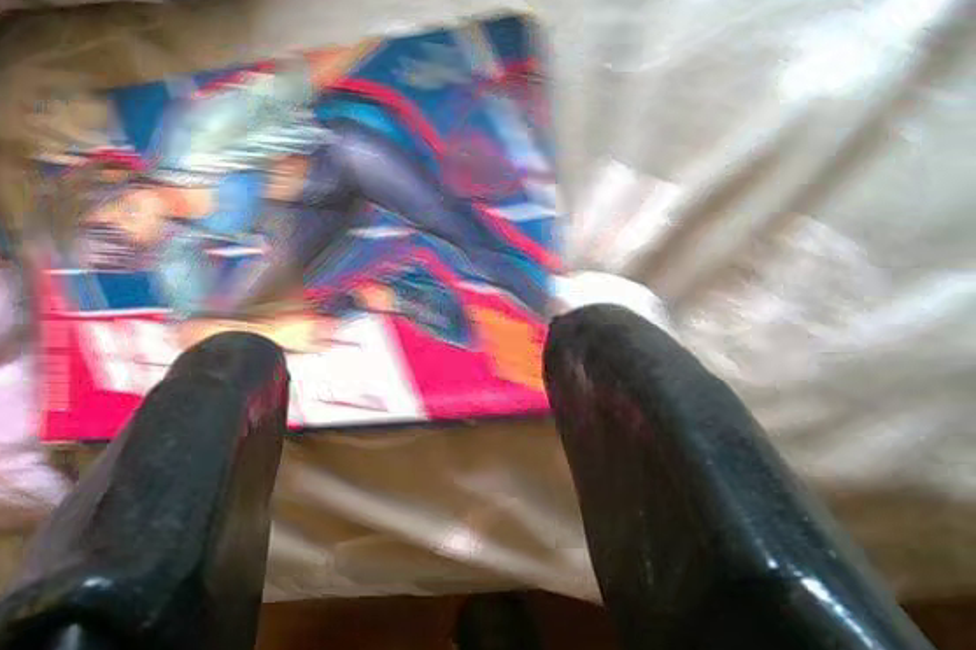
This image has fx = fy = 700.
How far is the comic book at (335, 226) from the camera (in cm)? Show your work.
Real span ≈ 21.6 cm
Edge pixels: (43, 244), (556, 213)
Span in pixels = √((556 − 43)² + (244 − 213)²) = 514 px
Depth = focal length × real span / span in pixels = 700 × 21.6 / 514 = 29.4 cm
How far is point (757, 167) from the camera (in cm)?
25.8
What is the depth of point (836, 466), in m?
0.257
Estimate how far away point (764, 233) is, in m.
0.257
